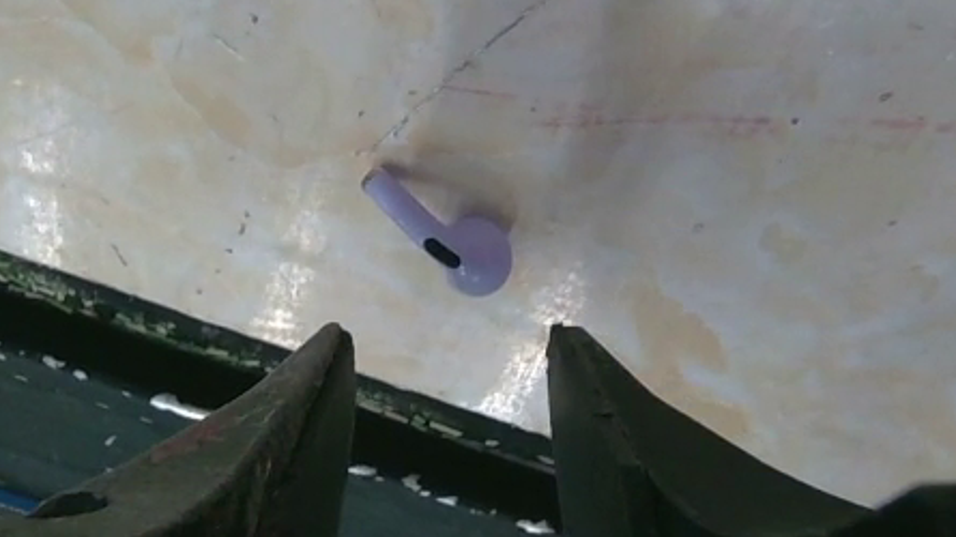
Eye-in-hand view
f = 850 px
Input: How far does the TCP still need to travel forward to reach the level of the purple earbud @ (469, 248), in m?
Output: 0.020 m.
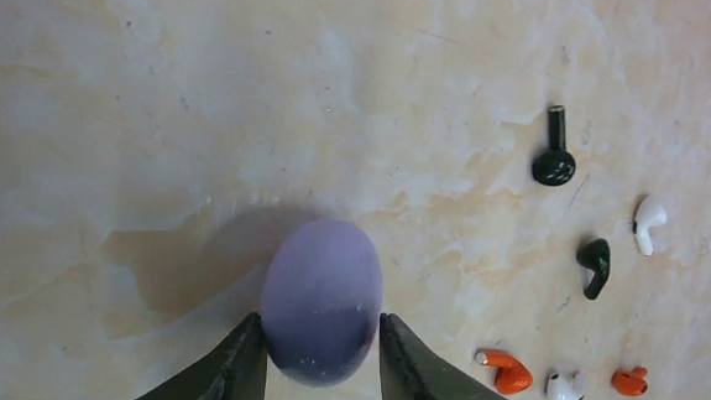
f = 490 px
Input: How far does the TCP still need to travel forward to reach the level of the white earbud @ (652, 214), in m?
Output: 0.097 m.
